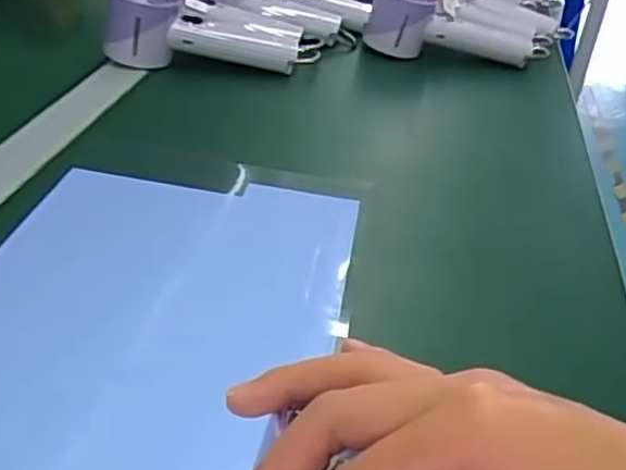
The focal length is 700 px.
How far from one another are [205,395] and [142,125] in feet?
0.700

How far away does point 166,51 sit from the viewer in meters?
0.628

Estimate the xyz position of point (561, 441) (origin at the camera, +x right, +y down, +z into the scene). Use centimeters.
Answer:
(6.3, 5.3, 17.7)

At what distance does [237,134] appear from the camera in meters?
0.556

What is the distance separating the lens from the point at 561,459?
174mm

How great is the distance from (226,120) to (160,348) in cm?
20.3

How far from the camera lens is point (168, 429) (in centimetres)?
47.1

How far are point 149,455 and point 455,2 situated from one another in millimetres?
567

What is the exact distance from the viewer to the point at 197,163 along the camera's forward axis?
51.1 cm

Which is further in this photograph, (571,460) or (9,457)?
(9,457)

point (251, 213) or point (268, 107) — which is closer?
point (251, 213)

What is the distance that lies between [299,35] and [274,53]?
0.051 metres

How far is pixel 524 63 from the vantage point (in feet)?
2.419

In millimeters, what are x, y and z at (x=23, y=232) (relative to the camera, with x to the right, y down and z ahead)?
(-196, -2, 473)

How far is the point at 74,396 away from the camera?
1.539 ft

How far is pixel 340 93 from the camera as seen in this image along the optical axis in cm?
63.4

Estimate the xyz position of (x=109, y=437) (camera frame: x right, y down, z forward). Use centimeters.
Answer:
(-13.7, 13.6, 46.7)

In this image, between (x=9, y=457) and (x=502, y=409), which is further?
(x=9, y=457)

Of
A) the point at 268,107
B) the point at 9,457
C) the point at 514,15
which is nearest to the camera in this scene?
the point at 9,457

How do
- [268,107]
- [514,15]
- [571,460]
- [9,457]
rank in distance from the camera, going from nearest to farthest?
[571,460]
[9,457]
[268,107]
[514,15]

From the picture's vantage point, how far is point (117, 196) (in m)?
0.481

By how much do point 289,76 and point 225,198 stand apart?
21.5cm

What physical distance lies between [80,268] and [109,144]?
9.3 centimetres
